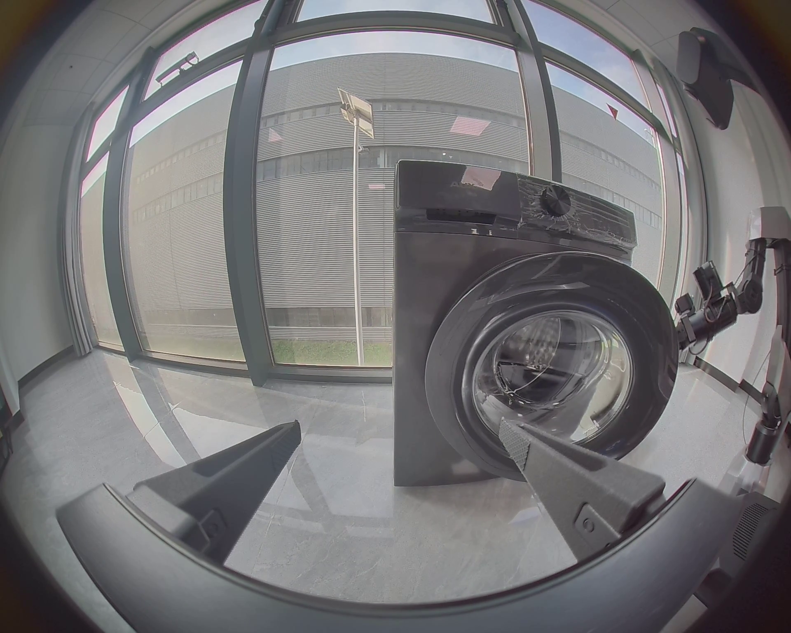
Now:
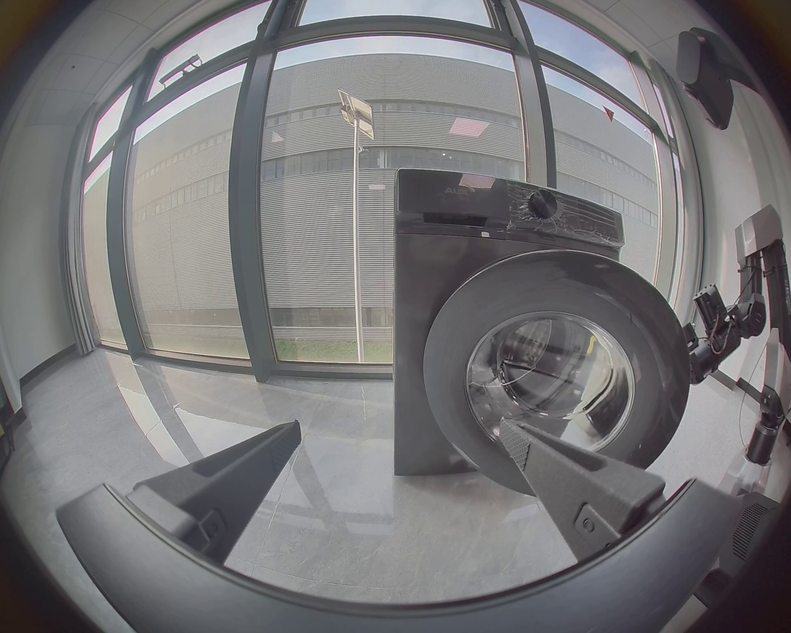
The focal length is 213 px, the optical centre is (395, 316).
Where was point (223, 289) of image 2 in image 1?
[220, 290]
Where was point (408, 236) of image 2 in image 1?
[409, 234]
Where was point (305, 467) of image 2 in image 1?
[303, 474]
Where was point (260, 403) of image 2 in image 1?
[257, 408]
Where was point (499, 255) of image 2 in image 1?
[507, 256]
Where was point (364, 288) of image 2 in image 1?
[364, 288]
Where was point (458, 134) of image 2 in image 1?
[459, 133]
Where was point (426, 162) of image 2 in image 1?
[427, 160]
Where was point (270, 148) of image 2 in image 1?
[268, 147]
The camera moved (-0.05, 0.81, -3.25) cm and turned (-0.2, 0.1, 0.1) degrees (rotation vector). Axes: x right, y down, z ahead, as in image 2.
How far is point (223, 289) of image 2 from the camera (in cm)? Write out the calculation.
Match in image 1: (220, 290)
Lens distortion: too large to triangulate
Depth by eye ~ 102.3 cm
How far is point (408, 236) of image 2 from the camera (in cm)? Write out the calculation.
Match in image 1: (409, 234)
Lens distortion: small
Without the rotation = (409, 234) rotated by (0.2, -0.1, -0.1) degrees = (409, 233)
Parallax in y = 233 - 236 = -3 px, too small to triangulate
Depth by eye ~ 36.7 cm
